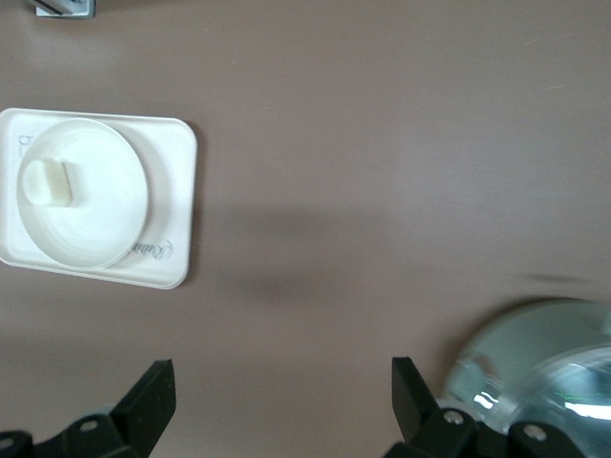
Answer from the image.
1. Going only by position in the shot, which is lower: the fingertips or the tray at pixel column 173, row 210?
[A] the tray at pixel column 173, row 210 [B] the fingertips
B
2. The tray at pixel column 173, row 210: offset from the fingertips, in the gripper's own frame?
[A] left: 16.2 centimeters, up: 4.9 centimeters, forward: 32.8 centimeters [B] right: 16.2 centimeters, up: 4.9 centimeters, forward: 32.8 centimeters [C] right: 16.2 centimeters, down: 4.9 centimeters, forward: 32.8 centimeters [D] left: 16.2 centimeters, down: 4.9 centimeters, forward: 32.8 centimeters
A
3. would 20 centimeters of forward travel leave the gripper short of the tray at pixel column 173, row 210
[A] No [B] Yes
B
